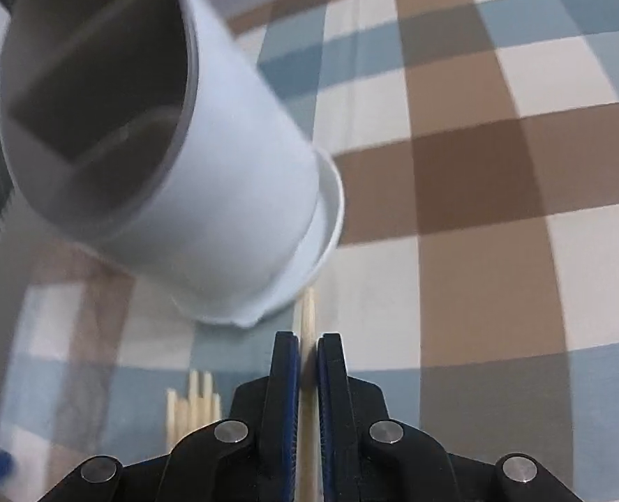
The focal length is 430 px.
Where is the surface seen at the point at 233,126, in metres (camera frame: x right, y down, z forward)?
(-0.026, -0.043, 0.142)

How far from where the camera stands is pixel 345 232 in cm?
22.0

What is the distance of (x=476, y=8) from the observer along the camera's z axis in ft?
0.85

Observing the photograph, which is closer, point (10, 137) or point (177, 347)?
point (10, 137)

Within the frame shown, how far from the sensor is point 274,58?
33.1cm

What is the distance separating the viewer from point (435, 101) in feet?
0.77

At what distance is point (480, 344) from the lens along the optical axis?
164 mm

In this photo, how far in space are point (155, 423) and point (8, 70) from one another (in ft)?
0.65

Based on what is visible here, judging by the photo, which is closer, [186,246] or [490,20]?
[186,246]

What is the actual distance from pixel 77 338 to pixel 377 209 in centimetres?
22.9

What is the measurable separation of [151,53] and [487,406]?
0.19 meters

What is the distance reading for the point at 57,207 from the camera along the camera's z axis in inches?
5.90

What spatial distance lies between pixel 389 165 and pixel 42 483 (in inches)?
12.43

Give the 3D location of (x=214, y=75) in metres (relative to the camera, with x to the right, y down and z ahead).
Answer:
(-0.031, -0.057, 0.130)

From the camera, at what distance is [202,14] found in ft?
0.42

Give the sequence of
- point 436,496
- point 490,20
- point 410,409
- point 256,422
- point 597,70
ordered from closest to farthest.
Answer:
1. point 436,496
2. point 256,422
3. point 410,409
4. point 597,70
5. point 490,20

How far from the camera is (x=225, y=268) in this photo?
174 mm

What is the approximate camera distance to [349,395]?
8.8 centimetres

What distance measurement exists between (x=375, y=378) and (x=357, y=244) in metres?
0.07

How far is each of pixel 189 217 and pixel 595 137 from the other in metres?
0.20

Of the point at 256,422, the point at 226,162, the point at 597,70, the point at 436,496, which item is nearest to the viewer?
the point at 436,496

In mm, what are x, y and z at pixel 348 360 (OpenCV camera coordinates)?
(17, 49, 188)

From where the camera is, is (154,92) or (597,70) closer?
(154,92)
